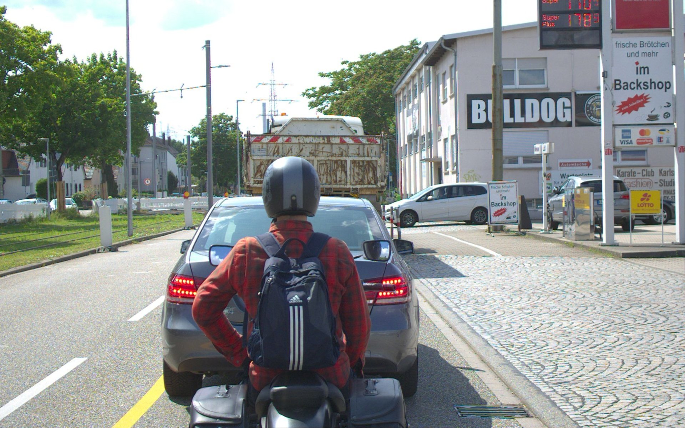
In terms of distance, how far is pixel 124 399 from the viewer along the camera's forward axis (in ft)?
29.2

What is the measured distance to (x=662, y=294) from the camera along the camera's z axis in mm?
16025

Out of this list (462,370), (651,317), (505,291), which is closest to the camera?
(462,370)

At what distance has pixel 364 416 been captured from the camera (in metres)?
4.60

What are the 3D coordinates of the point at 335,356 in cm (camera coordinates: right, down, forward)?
(-2, 55, 465)

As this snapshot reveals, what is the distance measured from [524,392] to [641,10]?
58.5ft

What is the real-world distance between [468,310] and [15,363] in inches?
239

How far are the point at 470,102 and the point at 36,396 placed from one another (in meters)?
41.5

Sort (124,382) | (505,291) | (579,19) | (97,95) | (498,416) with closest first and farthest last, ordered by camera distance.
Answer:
1. (498,416)
2. (124,382)
3. (505,291)
4. (579,19)
5. (97,95)

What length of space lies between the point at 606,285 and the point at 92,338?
8.20 metres

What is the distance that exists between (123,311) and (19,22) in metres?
45.8

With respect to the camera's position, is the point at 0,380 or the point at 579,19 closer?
the point at 0,380

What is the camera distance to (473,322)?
45.4ft

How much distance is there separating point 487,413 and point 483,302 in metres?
7.24

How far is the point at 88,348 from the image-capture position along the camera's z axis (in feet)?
38.5

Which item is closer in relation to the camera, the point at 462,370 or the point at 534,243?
the point at 462,370

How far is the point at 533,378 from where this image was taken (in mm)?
9774

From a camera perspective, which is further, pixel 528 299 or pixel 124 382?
pixel 528 299

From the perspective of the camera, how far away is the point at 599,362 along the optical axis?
1042cm

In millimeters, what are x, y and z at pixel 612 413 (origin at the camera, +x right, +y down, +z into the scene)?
(1810, 1350, 8142)

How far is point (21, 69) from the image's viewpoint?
58.9m

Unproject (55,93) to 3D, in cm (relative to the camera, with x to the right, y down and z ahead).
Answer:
(-1451, -587, 6229)

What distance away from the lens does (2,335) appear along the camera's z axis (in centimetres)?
1317
